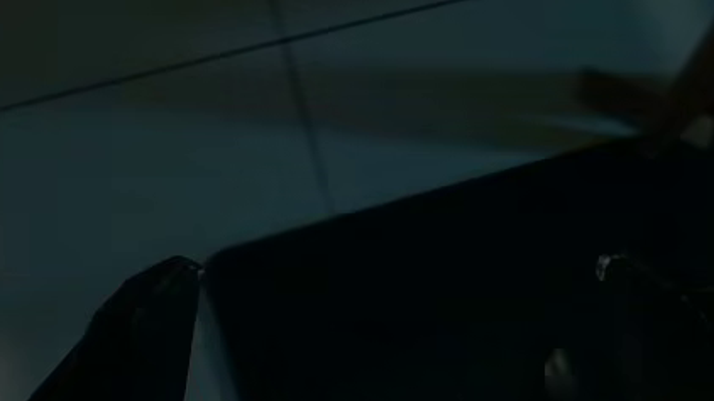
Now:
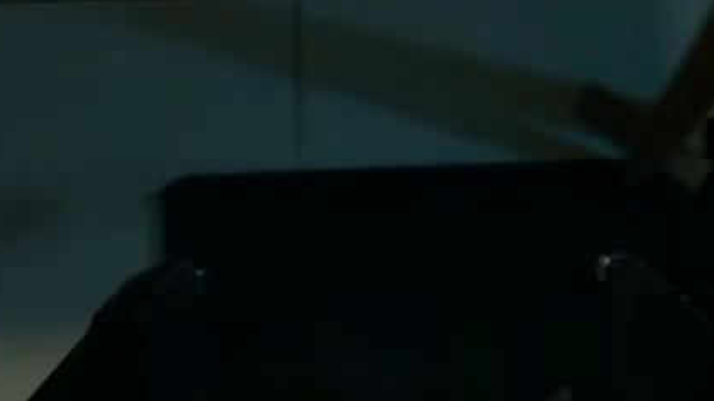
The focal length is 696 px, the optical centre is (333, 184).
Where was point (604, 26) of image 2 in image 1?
[585, 12]
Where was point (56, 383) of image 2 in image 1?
on the gripper
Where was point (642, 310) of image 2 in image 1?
on the gripper
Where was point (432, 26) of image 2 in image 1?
[423, 46]
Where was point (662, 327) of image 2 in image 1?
on the gripper
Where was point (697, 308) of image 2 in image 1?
on the gripper
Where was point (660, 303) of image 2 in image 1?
on the gripper
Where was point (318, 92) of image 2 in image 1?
[331, 135]
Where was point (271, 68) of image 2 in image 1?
[278, 121]
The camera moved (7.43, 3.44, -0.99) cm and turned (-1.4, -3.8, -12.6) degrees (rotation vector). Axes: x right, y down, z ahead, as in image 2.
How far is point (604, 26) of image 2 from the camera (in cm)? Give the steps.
In image 1: (585, 12)
Lens distortion: small
With the camera's turn undone = (585, 12) rotated by (1.4, 3.8, 12.6) degrees = (675, 55)
Disparity in x = 675 - 604 = 71 px
Pixels from centre = 675 - 333 = 342 px
Depth = (focal length * move right - pixels from centre * move ahead) / disparity = (696 * 7.43 - 342 * (-0.99)) / 71 = (5171.28 - (-338.58)) / 71 = 5509.86 / 71 = 77.6 cm
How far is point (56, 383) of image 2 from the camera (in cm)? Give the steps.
In image 1: it moves with the camera, so can't triangulate
Depth by eye: about 7.7 cm
